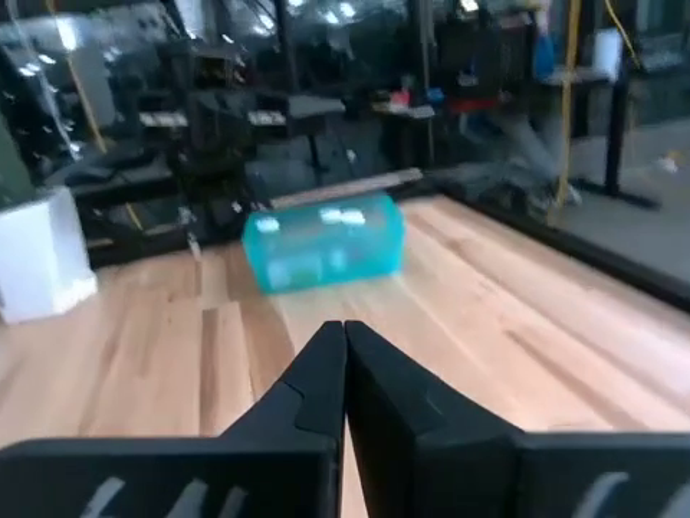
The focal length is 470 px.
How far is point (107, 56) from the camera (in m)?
3.343
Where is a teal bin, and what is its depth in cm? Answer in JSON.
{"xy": [325, 243], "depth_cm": 51.1}
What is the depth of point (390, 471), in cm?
6.7
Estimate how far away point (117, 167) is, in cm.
109.6
